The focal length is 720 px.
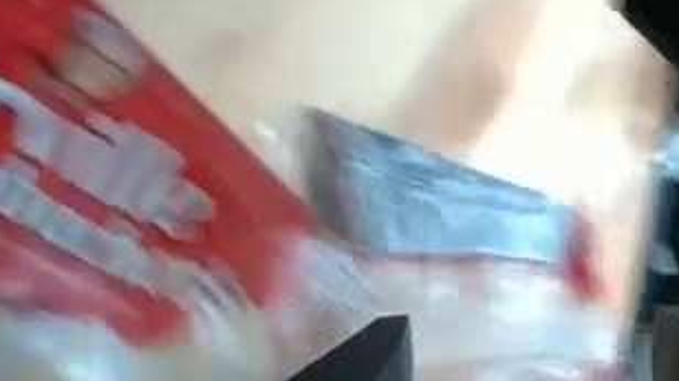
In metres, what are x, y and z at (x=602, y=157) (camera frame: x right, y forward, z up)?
(0.139, 0.360, 0.018)

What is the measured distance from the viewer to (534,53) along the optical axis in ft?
1.034

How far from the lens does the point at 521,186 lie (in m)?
0.277

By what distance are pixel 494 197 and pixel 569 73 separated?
0.130 m

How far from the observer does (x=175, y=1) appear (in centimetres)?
16.2

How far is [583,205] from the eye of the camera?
325 mm

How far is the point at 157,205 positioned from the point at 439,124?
12.7 centimetres

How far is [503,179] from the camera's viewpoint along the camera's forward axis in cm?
26.5

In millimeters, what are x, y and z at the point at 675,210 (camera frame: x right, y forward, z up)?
(299, 596, -17)

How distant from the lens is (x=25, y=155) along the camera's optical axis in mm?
120

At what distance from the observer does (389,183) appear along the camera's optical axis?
205 millimetres

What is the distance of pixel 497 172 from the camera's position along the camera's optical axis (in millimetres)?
264

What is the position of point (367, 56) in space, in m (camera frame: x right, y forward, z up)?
(0.009, 0.213, 0.039)

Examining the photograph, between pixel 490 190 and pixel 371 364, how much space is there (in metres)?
0.172

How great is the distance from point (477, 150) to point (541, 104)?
0.234 ft

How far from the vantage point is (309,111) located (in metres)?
0.188
